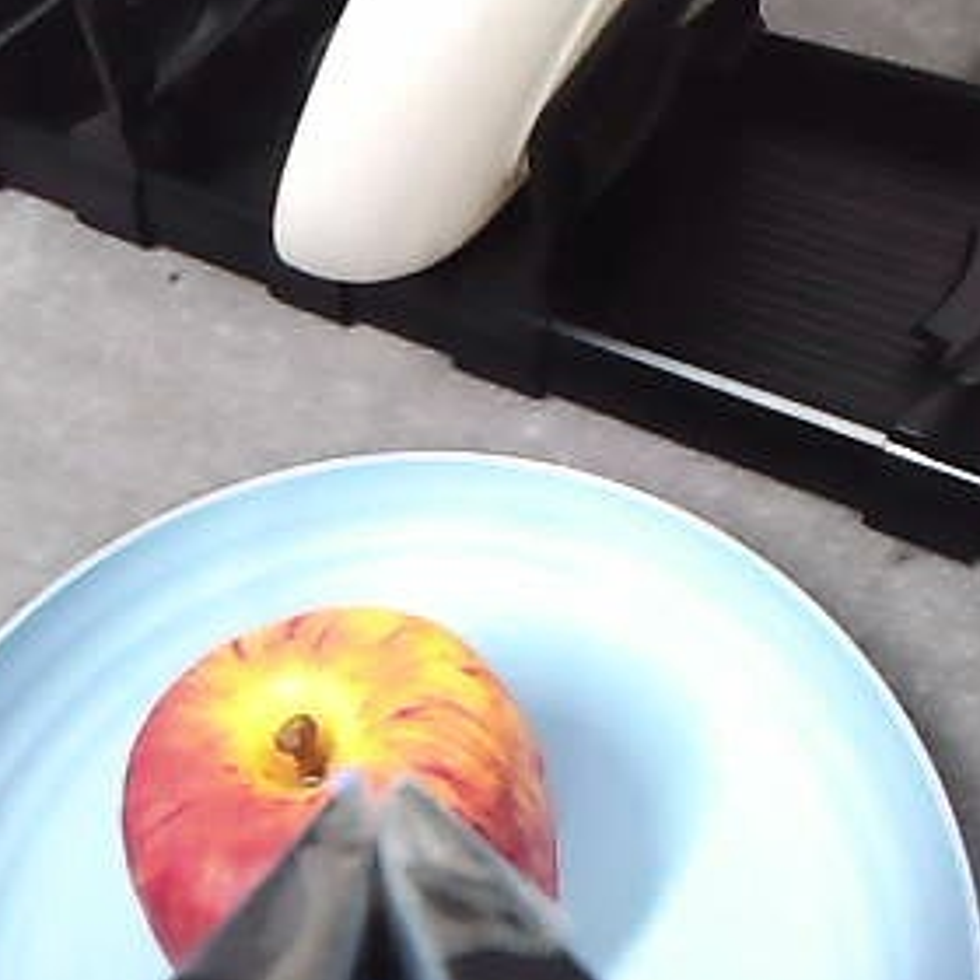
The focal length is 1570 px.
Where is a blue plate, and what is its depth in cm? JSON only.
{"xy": [764, 880], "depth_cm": 28.6}
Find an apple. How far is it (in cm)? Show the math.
Position in the image: (316, 698)
Opposite edges: (125, 810), (531, 734)
Size in pixels = sqrt((531 - 125)^2 + (810 - 734)^2) = 413 px
Actual size: about 6.7 cm
Distance from the camera = focal length * actual size / size in pixels = 1570 * 6.7 / 413 = 25.5 cm
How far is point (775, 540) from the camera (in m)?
0.331
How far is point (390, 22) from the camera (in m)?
0.234
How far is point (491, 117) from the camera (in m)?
0.263
